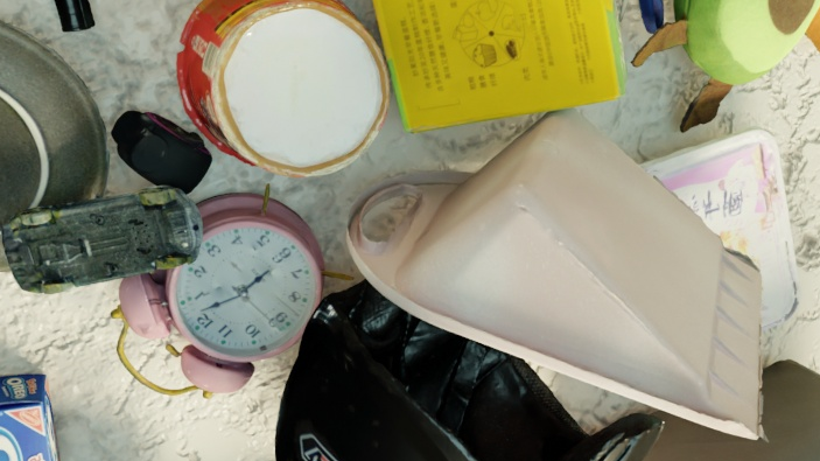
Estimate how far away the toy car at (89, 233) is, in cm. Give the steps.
Edges: (6, 258), (201, 221)
Actual span ≈ 12.7 cm
Span in pixels = sqrt((201 - 6)^2 + (258 - 221)^2) = 198 px
Focal length ≈ 1070 px
Distance = focal length * actual span / span in pixels = 1070 * 12.7 / 198 = 68.6 cm
